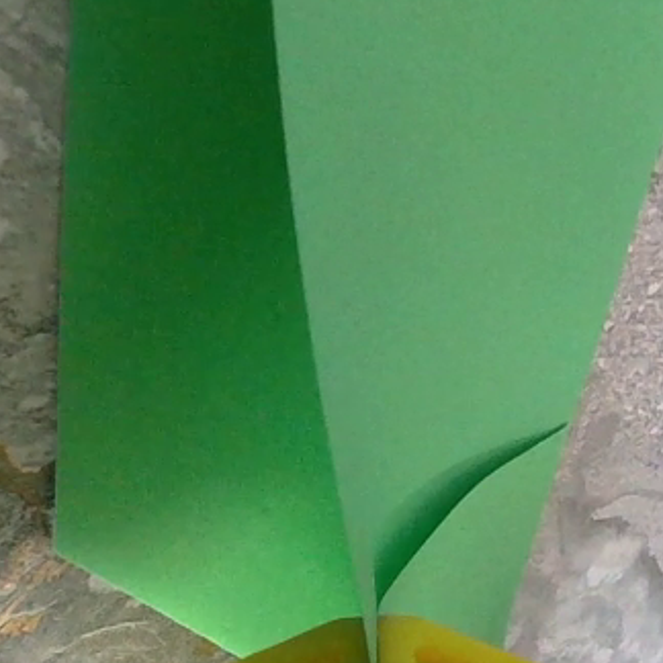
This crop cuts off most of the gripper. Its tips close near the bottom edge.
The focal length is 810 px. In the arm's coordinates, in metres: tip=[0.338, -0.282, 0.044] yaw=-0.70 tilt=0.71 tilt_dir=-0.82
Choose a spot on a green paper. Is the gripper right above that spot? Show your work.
Green paper: at (326, 363)
Going straight down, the gripper lands at: (291, 582)
Offset right in the picture ≈ 0.008 m
Offset up in the picture ≈ 0.029 m
Picture right, in the arm's axes = (cos(yaw), sin(yaw)) = (cos(-0.70), sin(-0.70)) = (0.765, -0.644)
Picture up, in the arm's axes = (-sin(yaw), cos(yaw)) = (0.644, 0.765)
Move = offset right × picture right + offset up × picture up = 0.008 × (0.765, -0.644) + 0.029 × (0.644, 0.765) = (0.025, 0.017) m
New position = tip + move = (0.338, -0.282) + (0.025, 0.017) = (0.363, -0.265) m
Length of the move = √(0.025² + 0.017²) = 0.030 m
Lined up (within 0.02 m)? 0.030 ≥ 0.02, so no
